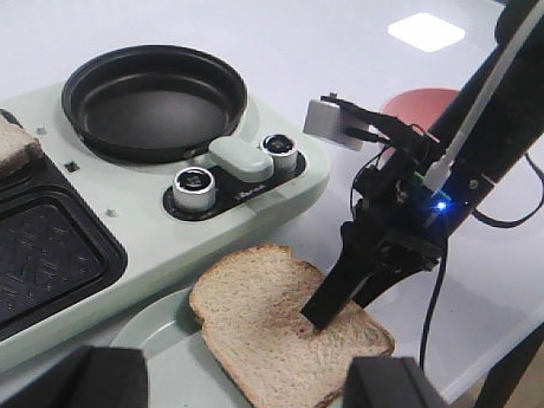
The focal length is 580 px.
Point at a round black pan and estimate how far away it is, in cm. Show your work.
Location: (144, 103)
Opposite edges: (63, 104), (245, 104)
Apparent span = 245 − 63 = 182 px
Actual span ≈ 16.1 cm
Distance from the camera = focal length × actual span ÷ apparent span = 580 × 16.1 ÷ 182 = 51.3 cm
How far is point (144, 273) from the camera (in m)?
0.414
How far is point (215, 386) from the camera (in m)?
0.416
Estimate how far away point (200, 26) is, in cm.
77.5
